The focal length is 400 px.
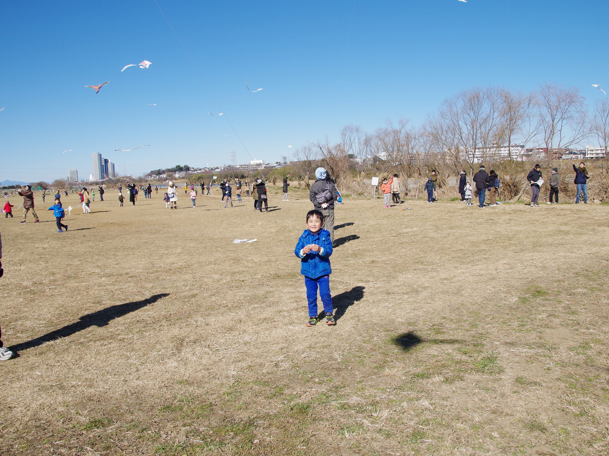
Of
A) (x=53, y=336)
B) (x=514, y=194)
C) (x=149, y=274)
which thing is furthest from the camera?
(x=514, y=194)

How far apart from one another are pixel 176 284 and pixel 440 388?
219 inches

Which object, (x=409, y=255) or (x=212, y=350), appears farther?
(x=409, y=255)

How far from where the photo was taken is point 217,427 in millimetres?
3037

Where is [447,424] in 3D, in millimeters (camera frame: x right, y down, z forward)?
(1052, 1442, 2901)

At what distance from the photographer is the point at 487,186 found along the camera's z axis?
1683 cm

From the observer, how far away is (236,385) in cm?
368

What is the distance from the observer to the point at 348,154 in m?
39.3

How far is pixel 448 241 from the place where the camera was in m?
10.5

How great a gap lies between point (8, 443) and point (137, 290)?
14.6 feet

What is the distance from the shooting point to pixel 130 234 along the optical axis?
1529 centimetres

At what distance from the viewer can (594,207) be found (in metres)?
15.1

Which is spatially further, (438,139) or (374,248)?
(438,139)

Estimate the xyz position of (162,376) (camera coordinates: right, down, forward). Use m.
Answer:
(-1.41, 1.47, 3.97)

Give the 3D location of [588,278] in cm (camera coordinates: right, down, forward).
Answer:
(458, 82, 633)

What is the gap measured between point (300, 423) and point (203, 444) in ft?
2.36

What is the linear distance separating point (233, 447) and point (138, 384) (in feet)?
4.87

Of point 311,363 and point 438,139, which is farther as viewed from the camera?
point 438,139

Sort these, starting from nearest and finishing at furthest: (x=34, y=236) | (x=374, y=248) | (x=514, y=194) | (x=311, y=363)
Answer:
(x=311, y=363) → (x=374, y=248) → (x=34, y=236) → (x=514, y=194)

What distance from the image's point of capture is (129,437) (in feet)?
9.74

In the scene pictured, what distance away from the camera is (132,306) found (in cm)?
635

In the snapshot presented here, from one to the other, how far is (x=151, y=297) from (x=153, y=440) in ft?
13.7

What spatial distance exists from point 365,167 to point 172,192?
24.9m
